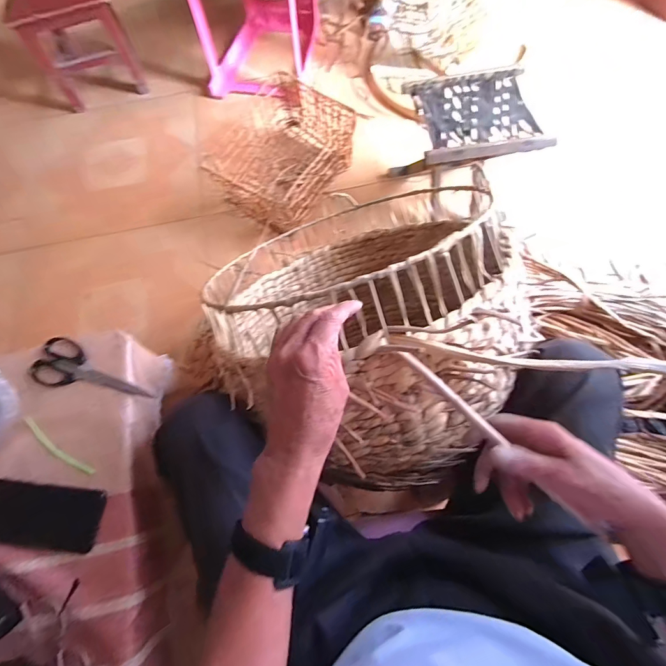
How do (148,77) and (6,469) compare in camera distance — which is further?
(148,77)

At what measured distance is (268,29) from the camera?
141.8cm

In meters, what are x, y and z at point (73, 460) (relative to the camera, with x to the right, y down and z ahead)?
(-0.369, 0.181, 0.506)

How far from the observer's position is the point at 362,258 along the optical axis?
0.889 meters

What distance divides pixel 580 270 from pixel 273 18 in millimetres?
1444

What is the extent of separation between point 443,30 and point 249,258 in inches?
39.26

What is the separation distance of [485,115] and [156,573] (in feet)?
3.719

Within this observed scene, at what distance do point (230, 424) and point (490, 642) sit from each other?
1.147 feet

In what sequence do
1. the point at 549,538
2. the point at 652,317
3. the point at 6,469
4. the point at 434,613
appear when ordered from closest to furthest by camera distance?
the point at 434,613
the point at 549,538
the point at 6,469
the point at 652,317

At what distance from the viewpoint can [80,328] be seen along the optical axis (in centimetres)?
100.0

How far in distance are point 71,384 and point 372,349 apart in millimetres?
463

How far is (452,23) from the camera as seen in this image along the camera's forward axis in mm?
1093

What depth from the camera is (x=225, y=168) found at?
108.1cm

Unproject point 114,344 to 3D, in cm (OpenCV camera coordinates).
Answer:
(-34.5, 1.8, 56.4)

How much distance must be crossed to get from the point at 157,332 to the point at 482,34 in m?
1.402

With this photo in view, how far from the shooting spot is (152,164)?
1195mm

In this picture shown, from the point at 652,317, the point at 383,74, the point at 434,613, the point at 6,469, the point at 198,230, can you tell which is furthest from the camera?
the point at 383,74

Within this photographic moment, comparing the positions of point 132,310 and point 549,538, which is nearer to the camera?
point 549,538

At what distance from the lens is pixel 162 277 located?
1.074 meters

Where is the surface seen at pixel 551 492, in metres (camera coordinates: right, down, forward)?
(0.214, 0.157, 0.354)

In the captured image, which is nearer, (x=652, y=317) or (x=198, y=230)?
(x=652, y=317)

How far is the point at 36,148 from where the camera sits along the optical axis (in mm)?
1166

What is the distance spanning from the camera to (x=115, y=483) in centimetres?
49.9
